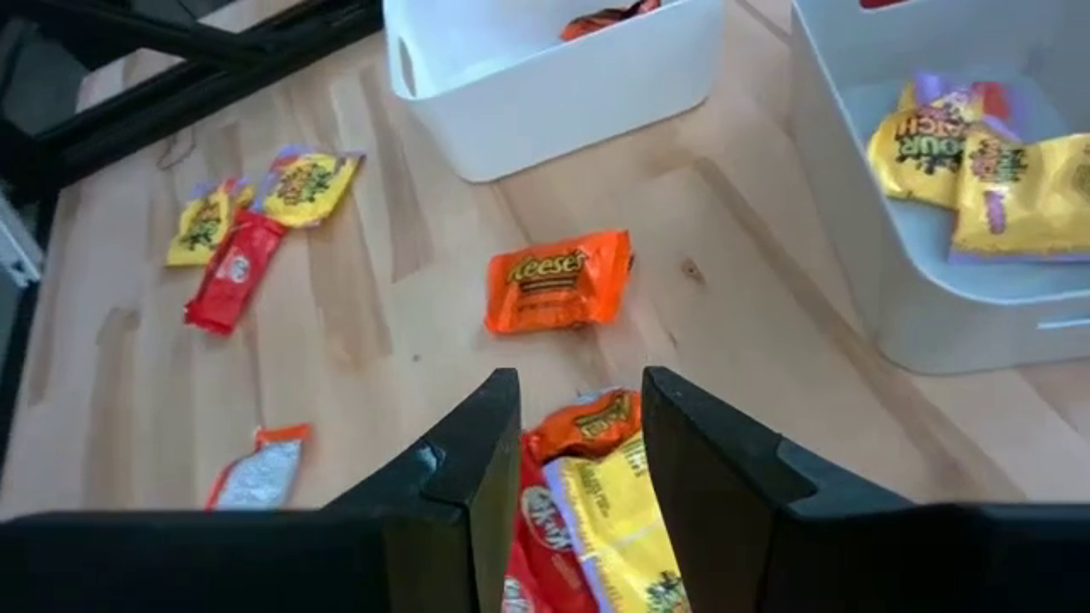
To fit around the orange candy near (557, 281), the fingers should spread 45 millimetres.
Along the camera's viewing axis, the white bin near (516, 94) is 310 millimetres out.
